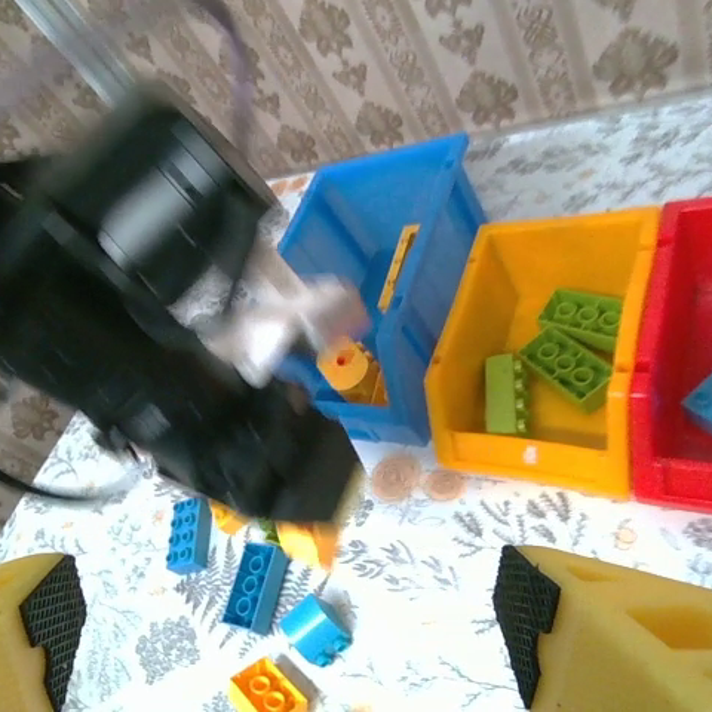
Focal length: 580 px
Operator: Measure how far the yellow bin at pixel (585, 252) is from the gripper's fingertips. Give it in millimeters. No need to be exact.
Robot: 393 mm.
Operator: In the hand cam, gripper up or down to aim squarely at the blue brick at pixel (252, 601)?
Robot: Down.
Operator: How far does the blue brick at pixel (252, 601) sit to either side of the jaws, in millimeters? No need to be exact.
Robot: 21 mm left.
Operator: For alignment with the green brick at pixel (589, 318), would you move the gripper left or right?
Robot: Right.
Operator: Quick check: fingertips to the green brick at pixel (589, 318), along the approach axis, how far, in millimeters? No need to be exact.
Robot: 315 mm.
